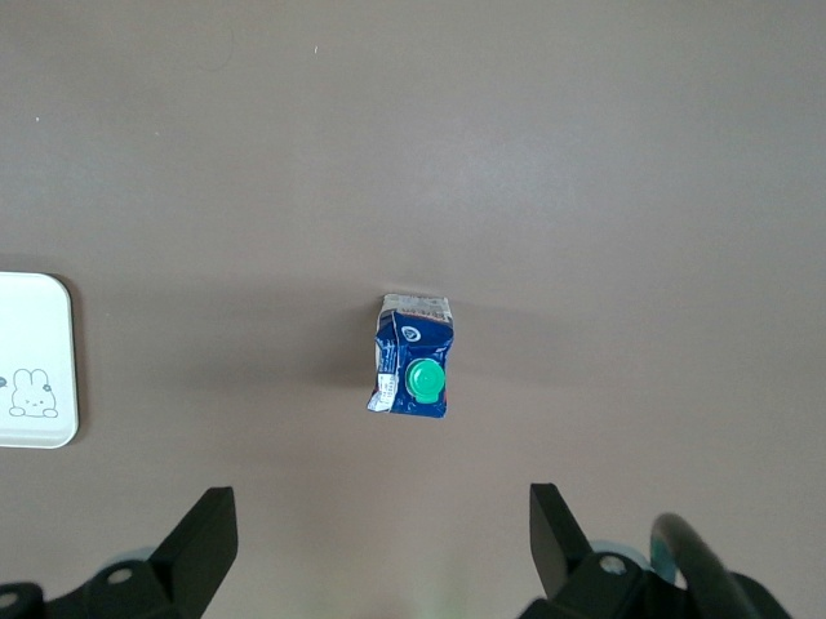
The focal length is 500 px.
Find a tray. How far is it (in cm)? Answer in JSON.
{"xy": [31, 360], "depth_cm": 60.9}
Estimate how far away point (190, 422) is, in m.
0.63
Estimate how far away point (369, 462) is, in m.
0.64
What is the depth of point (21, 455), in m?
0.64
